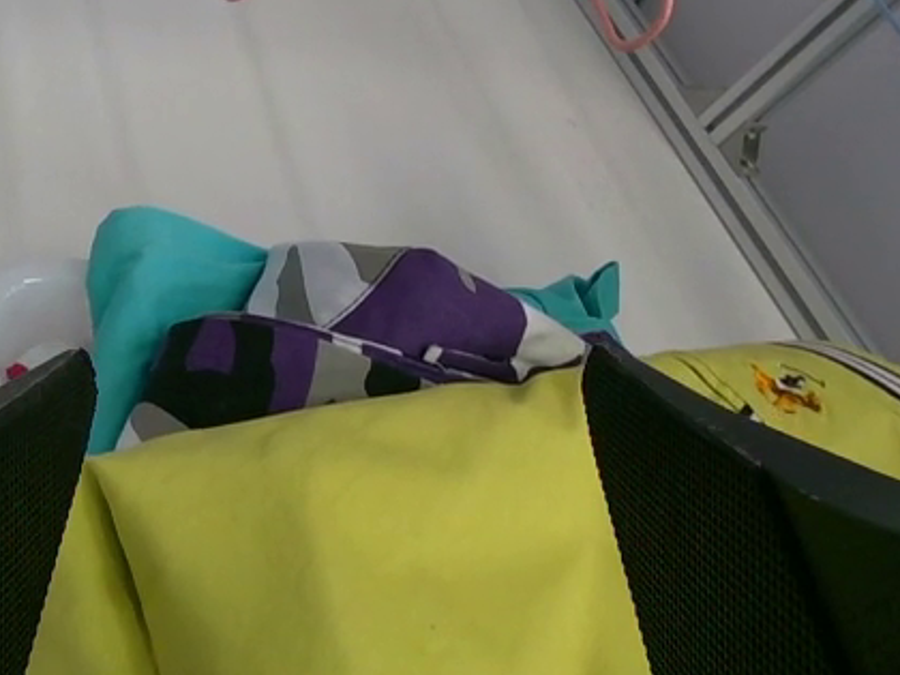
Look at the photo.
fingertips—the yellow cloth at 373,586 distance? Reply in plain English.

I'd put it at 11 cm.

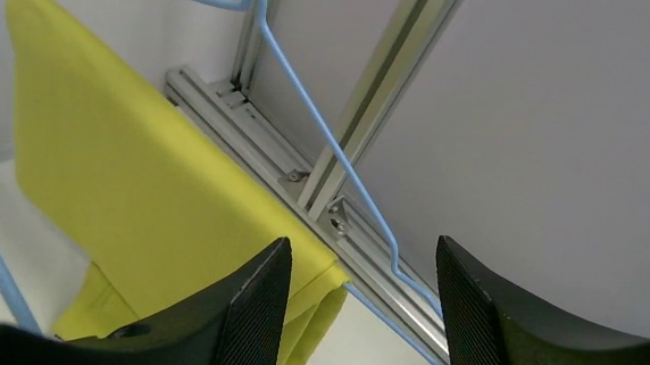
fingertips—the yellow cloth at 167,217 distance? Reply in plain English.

I'd put it at 22 cm.

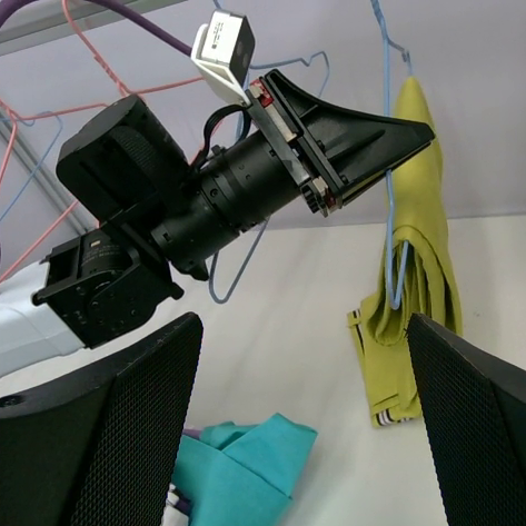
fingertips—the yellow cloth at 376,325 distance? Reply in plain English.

I'd put it at 37 cm.

